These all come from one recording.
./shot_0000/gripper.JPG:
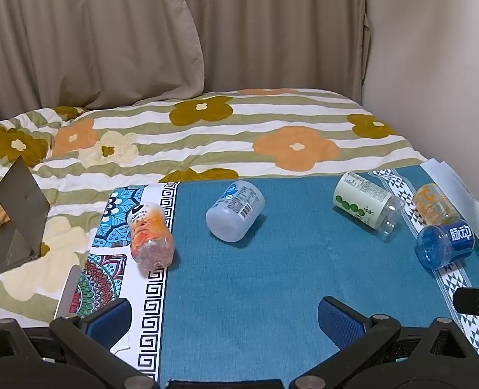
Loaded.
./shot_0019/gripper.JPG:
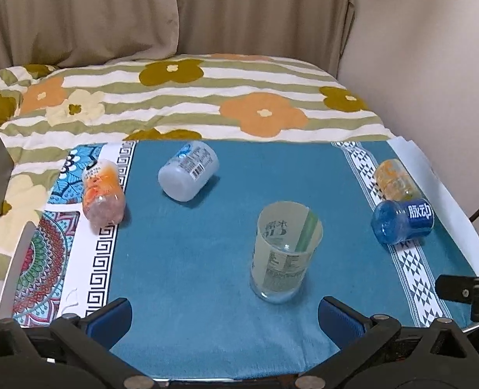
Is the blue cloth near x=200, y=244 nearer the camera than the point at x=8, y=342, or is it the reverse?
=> Going with the point at x=8, y=342.
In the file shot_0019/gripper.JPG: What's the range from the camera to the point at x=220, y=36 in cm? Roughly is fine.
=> 137 centimetres or so.
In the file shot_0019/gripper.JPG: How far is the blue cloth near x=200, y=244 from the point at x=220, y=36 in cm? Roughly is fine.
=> ~135 centimetres
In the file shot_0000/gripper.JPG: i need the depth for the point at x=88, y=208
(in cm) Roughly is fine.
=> Approximately 77 centimetres.
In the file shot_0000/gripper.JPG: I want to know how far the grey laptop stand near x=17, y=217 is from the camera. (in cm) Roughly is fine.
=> 56 centimetres.
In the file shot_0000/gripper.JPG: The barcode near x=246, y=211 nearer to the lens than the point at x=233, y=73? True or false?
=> True.
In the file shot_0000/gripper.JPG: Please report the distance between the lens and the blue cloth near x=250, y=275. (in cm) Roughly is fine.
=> 37 centimetres from the camera.
